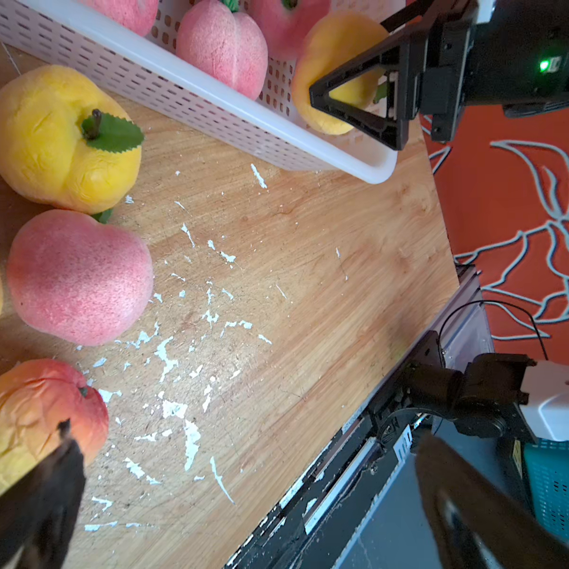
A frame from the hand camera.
[request] From the camera's view, if the gripper moved a little leftward, would the space between it and the leaf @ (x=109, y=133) get larger or smaller?
[reply] smaller
[request] Should an alarm that triggers when the leaf is right of the gripper in the camera view stay silent?
[reply] yes
